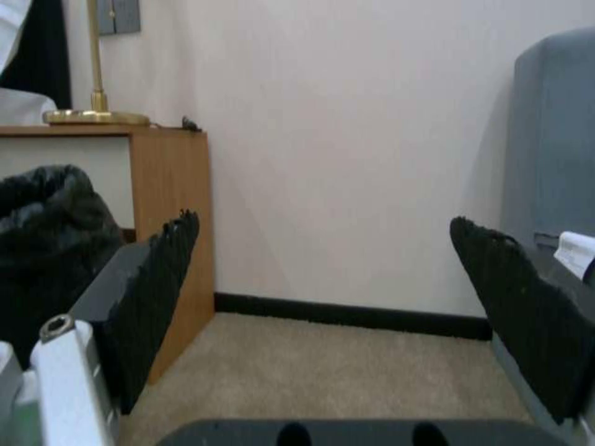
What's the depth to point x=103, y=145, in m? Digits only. 0.623
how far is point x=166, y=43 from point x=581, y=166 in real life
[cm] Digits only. 108.1
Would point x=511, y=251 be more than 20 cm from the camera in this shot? Nope.
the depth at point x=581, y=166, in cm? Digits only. 59.9
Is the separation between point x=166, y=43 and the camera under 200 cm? Yep.
